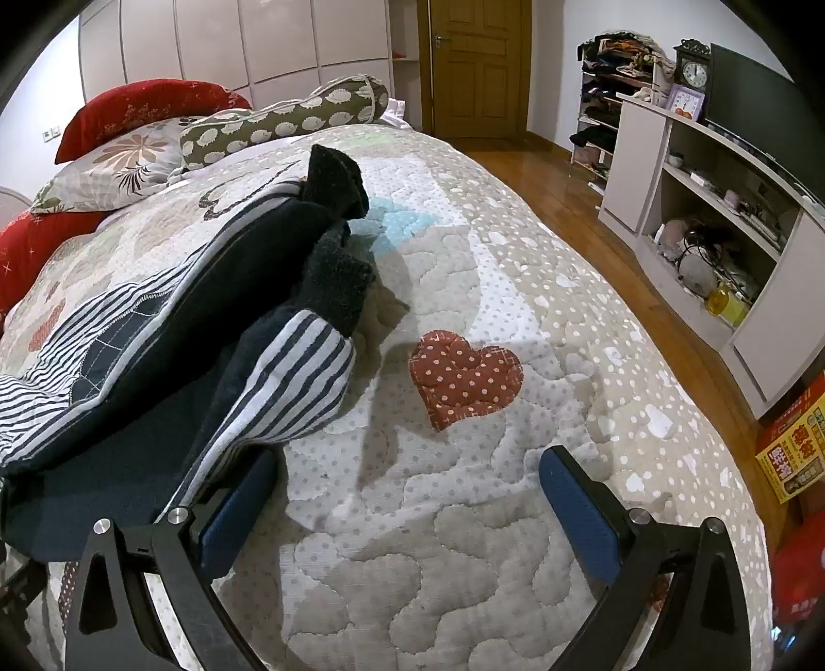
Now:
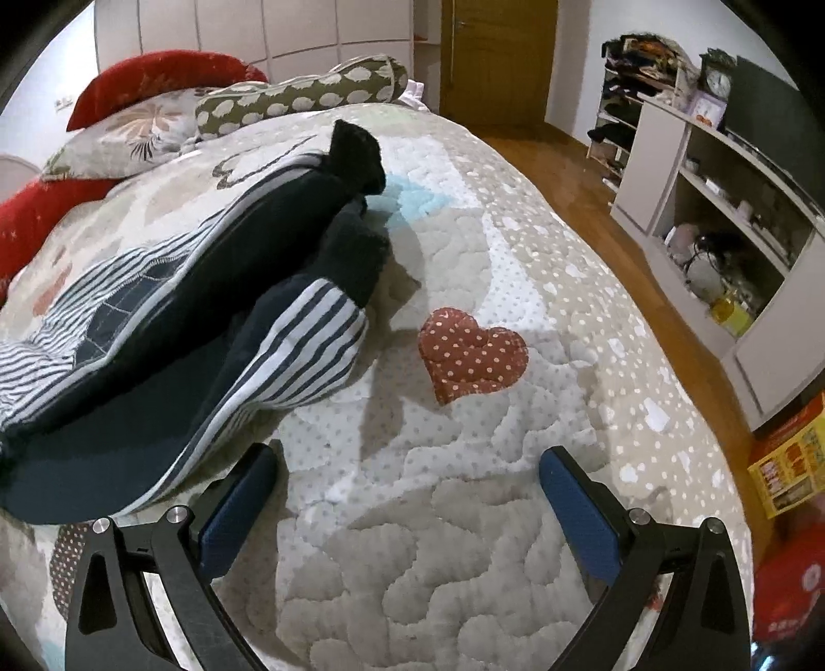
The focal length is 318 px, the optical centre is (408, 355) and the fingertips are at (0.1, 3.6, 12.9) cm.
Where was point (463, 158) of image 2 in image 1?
[446, 174]
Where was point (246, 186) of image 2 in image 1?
[228, 217]
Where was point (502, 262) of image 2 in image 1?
[491, 279]
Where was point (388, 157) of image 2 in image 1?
[371, 179]
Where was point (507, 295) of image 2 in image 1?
[497, 312]
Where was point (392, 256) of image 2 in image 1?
[378, 281]
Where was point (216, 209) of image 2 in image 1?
[202, 241]
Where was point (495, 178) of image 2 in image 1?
[480, 192]
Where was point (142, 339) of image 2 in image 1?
[133, 377]
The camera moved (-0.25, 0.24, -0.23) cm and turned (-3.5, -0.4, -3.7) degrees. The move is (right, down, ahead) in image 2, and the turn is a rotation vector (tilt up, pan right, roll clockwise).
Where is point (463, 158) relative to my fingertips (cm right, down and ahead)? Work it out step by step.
Match in image 1: (446, 174)
Lens distortion: too large to triangulate
Depth by eye ≈ 23.2 cm
Right of the camera ≈ 4.7 cm
Down from the camera ≈ -17.0 cm
From the fingertips = (right, down, depth) - fingertips = (4.7, -17.0, 23.2) - (0.1, 3.6, 12.9) = (4.6, -20.6, 10.3) cm
Between the fingers? no
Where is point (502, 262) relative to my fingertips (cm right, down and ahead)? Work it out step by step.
Match in image 1: (491, 279)
Lens distortion: small
Corrected for the turn = (491, 279) rotated by (3.5, 0.4, 3.7) degrees = (500, 264)
Parallax in x = 500 - 502 = -2 px, too small to triangulate
Depth by eye ≈ 15.6 cm
Right of the camera ≈ 5.0 cm
Down from the camera ≈ -4.8 cm
From the fingertips = (right, down, depth) - fingertips = (5.0, -4.8, 15.6) - (0.1, 3.6, 12.9) = (4.9, -8.4, 2.7) cm
Between the fingers? no
